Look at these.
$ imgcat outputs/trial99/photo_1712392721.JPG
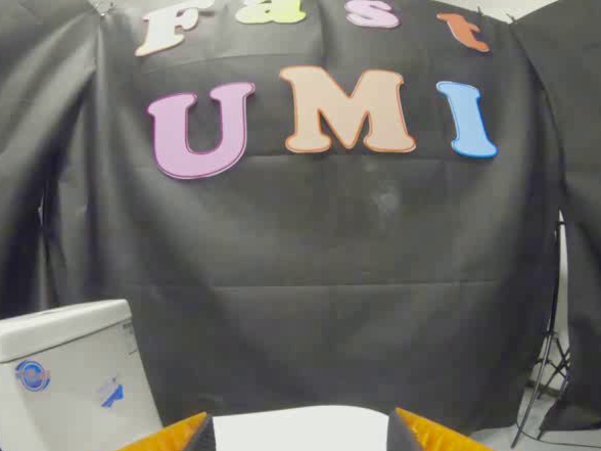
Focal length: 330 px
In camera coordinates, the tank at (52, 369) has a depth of 0.308 metres.
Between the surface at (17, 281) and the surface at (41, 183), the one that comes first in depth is the surface at (17, 281).
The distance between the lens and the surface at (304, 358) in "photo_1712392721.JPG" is 0.798 metres.
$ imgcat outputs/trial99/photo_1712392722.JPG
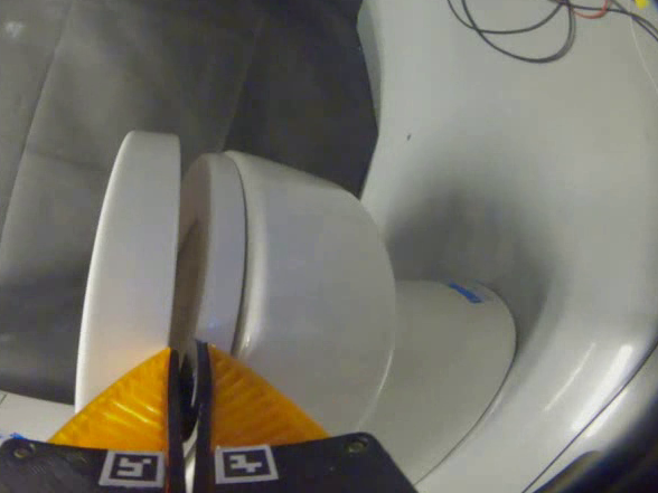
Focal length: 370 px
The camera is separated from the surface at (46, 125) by 0.473 metres.
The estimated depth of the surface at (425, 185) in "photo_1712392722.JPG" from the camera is 0.641 metres.
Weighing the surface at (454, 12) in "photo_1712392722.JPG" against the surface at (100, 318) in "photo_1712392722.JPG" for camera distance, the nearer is the surface at (100, 318) in "photo_1712392722.JPG".
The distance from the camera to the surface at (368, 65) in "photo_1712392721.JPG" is 0.954 metres.
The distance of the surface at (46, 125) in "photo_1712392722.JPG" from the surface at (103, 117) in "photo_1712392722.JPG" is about 0.114 metres.
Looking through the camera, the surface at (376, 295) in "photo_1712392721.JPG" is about 0.834 metres away.
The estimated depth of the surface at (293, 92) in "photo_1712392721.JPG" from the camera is 0.931 metres.
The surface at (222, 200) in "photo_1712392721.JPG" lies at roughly 0.887 metres from the camera.
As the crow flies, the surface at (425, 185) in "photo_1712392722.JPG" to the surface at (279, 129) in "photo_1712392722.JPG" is 0.295 metres.
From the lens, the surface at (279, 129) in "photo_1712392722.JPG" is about 0.651 metres away.
